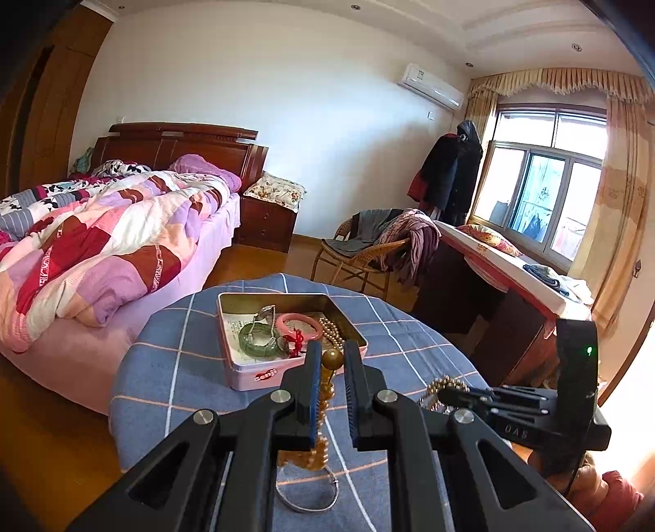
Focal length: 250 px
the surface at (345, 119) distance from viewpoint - 221.2 cm
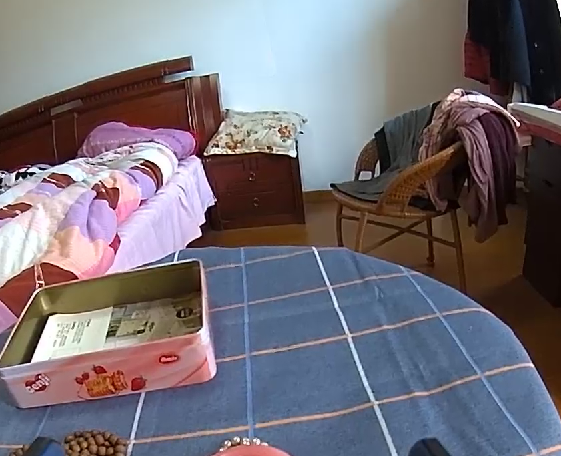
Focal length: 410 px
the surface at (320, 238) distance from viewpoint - 216.9 cm
